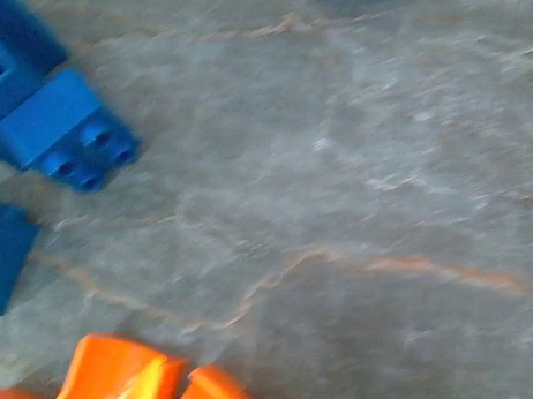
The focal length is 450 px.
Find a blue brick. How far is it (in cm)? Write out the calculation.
Position in the image: (62, 133)
Edge pixels: (34, 168), (106, 108)
Apparent size = √((106 − 34)² + (168 − 108)²) = 94 px
True size ≈ 3.1 cm
Depth = focal length × true size ÷ apparent size = 450 × 3.1 ÷ 94 = 14.8 cm
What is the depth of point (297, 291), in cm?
16.6
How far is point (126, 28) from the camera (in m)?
0.186
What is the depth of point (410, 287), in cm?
16.2
